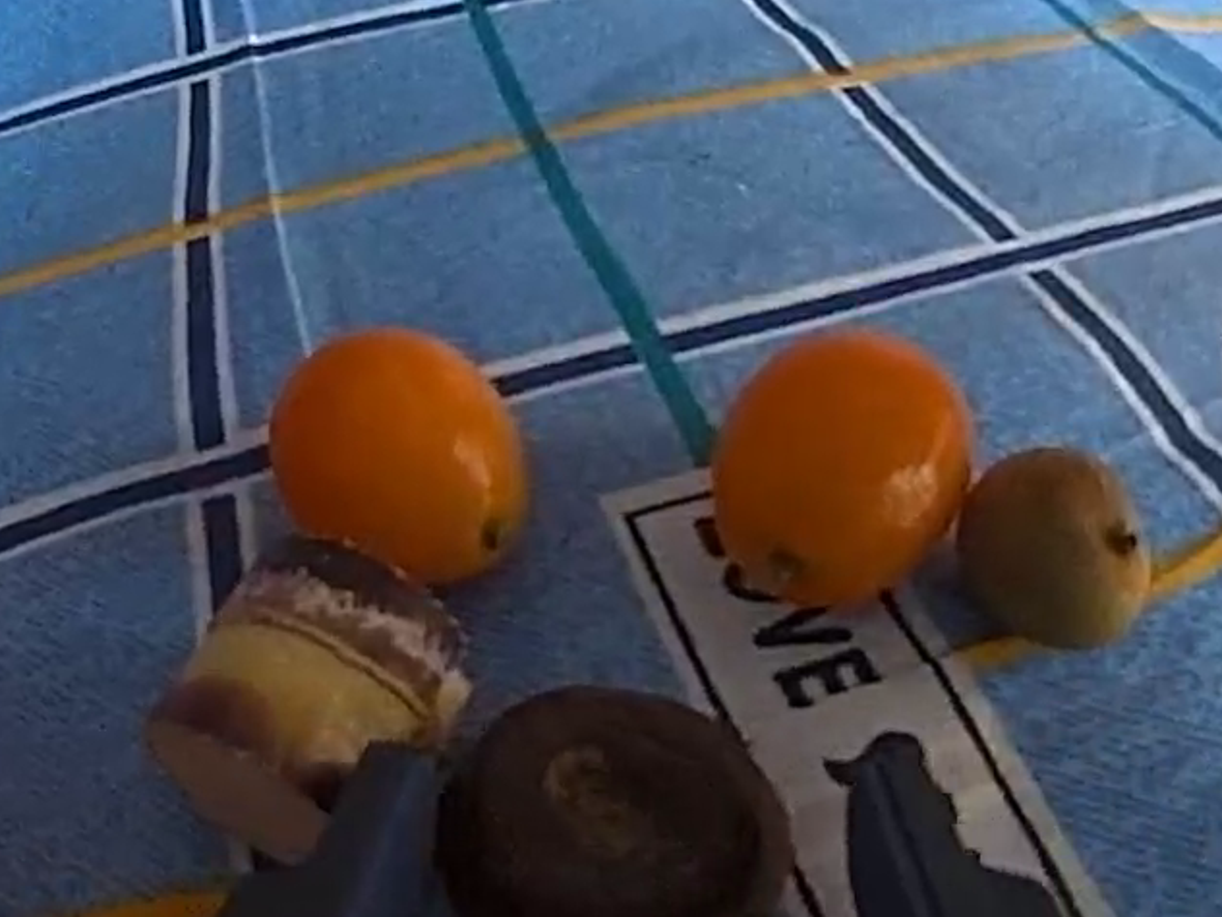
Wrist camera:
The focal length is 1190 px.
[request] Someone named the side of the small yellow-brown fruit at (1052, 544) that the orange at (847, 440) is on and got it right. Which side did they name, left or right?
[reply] left
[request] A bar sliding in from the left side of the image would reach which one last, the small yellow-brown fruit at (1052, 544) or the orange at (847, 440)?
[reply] the small yellow-brown fruit
